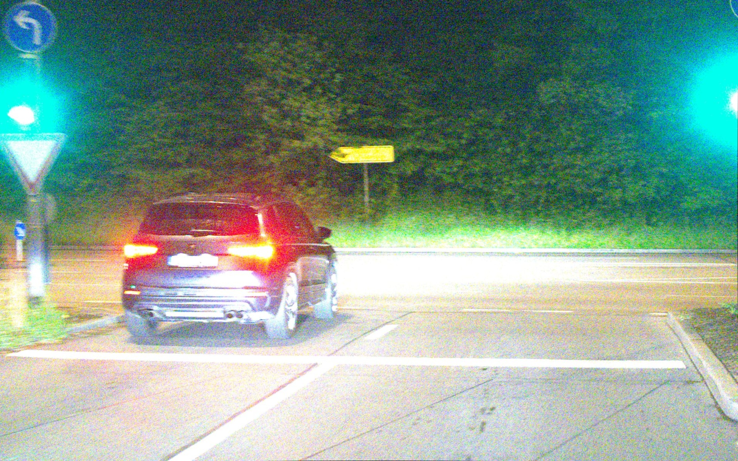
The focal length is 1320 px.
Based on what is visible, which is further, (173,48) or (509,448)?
(173,48)

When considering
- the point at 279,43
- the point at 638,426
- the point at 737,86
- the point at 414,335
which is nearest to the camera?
the point at 638,426

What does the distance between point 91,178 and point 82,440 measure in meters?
38.4

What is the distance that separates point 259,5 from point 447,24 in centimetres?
650

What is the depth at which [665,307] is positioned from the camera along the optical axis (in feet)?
61.7

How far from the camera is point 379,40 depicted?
152ft

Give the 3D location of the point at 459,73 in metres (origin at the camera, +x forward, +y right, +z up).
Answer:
(43.44, 3.08, 5.01)

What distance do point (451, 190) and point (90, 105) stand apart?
12.7 metres

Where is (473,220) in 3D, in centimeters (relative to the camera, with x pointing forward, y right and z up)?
(4007, 326, 16)

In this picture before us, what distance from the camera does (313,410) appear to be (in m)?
9.62

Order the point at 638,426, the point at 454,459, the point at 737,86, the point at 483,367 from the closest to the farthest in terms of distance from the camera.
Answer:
1. the point at 454,459
2. the point at 638,426
3. the point at 483,367
4. the point at 737,86

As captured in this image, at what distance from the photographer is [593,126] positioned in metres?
39.8

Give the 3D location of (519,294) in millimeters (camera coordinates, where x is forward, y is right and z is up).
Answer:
(21578, 2501, -1116)

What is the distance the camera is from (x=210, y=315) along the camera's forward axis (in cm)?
1327

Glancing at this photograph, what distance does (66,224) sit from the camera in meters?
42.6

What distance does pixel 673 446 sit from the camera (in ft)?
27.4

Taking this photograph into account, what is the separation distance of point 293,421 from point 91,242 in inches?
1320

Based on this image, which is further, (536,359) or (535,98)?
(535,98)

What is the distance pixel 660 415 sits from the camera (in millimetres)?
9432

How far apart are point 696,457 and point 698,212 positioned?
3250 cm

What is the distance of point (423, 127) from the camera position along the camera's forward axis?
41573 millimetres

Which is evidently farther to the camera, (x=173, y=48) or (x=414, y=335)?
(x=173, y=48)

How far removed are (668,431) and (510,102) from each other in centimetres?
3489
